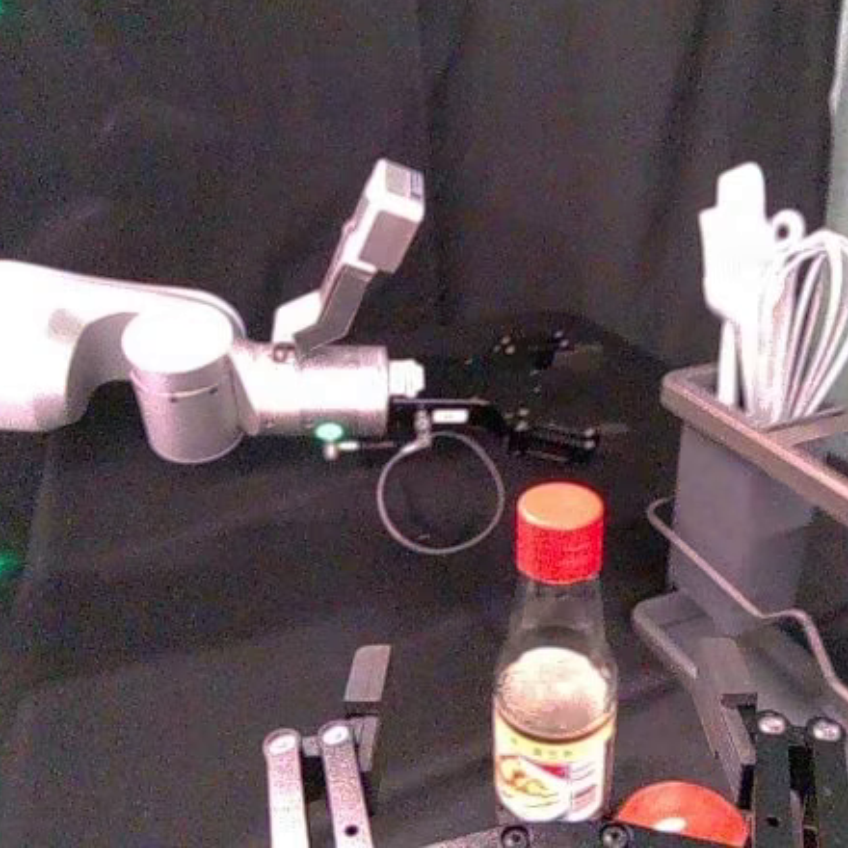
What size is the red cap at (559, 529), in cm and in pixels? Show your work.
Physical size ≈ 3.5 cm
Endpoints: (559, 482), (559, 583)
Size in the image = 583 − 482 = 101 px
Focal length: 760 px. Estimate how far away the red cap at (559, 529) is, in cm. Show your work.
Distance = focal length × physical size / size in the image = 760 × 3.5 / 101 = 26.3 cm
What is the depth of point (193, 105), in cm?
74.2
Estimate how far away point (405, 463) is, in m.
0.625
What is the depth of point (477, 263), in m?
0.928
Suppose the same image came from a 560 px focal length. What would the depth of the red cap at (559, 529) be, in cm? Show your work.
Distance = focal length × physical size / size in the image = 560 × 3.5 / 101 = 19.4 cm
